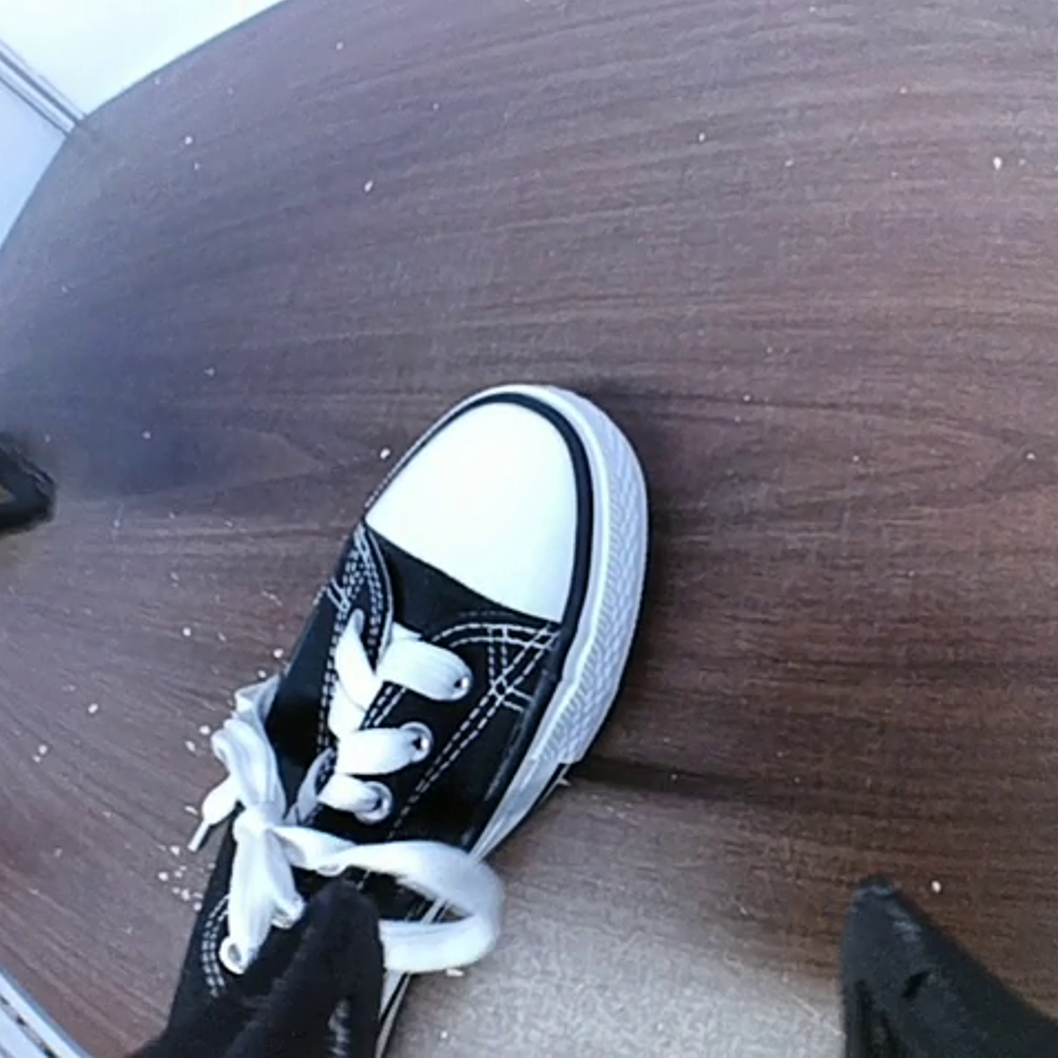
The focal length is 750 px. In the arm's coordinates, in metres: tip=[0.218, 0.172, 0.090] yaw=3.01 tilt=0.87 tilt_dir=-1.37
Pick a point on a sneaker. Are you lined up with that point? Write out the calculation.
Sneaker: pixel (454, 671)
Spot straight below the gripper: (736, 874)
Error right in the picture ≈ -0.050 m
Error up in the picture ≈ 0.047 m
Picture right, in the arm's axes = (cos(yaw), sin(yaw)) = (cos(3.01), sin(3.01)) = (-0.991, 0.131)
Picture up, in the arm's axes = (-sin(yaw), cos(yaw)) = (-0.131, -0.991)
Move = error right × picture right + error up × picture up = -0.050 × (-0.991, 0.131) + 0.047 × (-0.131, -0.991) = (0.043, -0.053) m
Goal = tip + move = (0.218, 0.172) + (0.043, -0.053) = (0.261, 0.119) m
Length of the move = √(0.043² + (-0.053)²) = 0.068 m
Lined up (within 0.02 m)? 0.068 ≥ 0.02, so no
